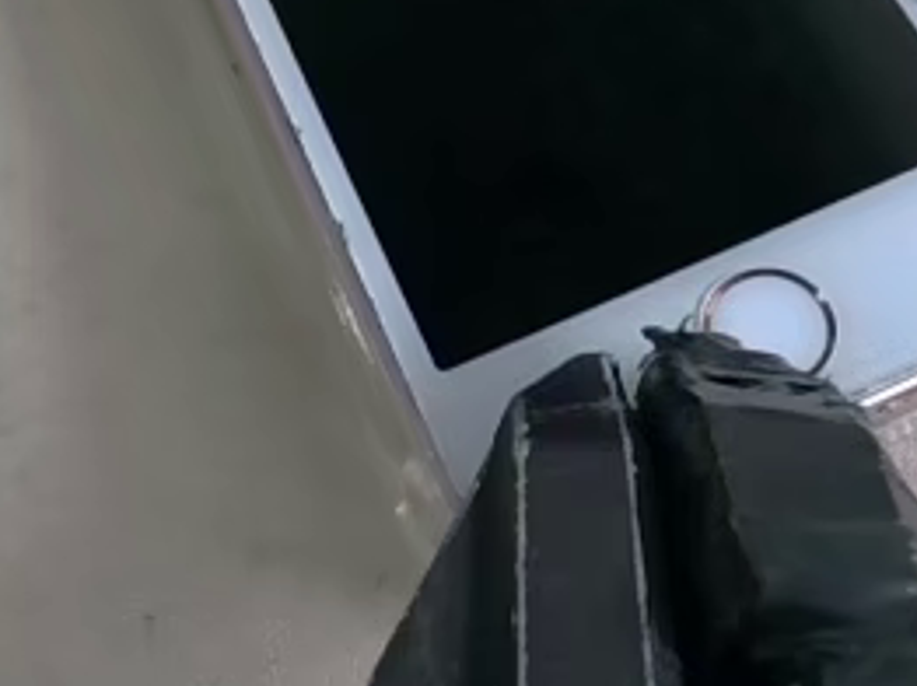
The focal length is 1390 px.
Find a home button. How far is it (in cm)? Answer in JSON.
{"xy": [768, 309], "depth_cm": 10.8}
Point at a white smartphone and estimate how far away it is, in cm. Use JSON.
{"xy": [596, 54], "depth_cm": 11.9}
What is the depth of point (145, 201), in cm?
12.9
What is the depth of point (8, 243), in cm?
12.8
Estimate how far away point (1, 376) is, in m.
0.123
